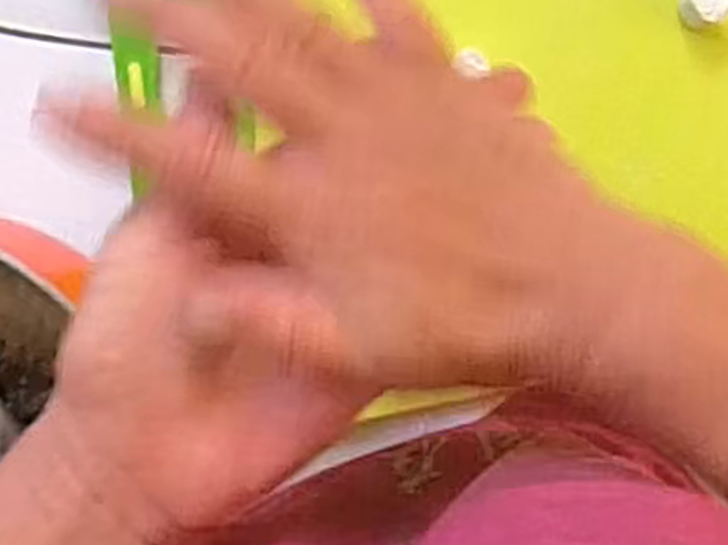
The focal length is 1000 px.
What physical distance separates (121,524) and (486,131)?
0.457 ft

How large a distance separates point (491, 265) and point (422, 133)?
0.043 metres

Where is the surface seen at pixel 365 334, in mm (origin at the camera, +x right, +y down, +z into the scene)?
(1, 15, 258)

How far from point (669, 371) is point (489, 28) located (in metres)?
0.215

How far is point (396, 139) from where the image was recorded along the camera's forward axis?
269 mm

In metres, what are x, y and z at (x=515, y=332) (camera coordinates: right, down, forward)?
(0.039, 0.015, 0.258)

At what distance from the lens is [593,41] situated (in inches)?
16.69

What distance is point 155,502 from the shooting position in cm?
28.0

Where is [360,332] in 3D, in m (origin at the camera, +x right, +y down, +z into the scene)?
(0.000, 0.014, 0.259)

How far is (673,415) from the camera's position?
0.832ft

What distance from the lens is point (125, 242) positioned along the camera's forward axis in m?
0.272

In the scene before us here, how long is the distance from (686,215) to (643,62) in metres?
0.071

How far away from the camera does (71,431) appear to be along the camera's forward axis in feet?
0.906

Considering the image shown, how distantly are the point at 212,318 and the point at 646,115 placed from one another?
0.807ft

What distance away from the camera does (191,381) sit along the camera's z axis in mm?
277

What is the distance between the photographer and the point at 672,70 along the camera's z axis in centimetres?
42.6

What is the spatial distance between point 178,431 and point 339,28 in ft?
0.376

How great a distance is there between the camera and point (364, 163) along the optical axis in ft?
0.865
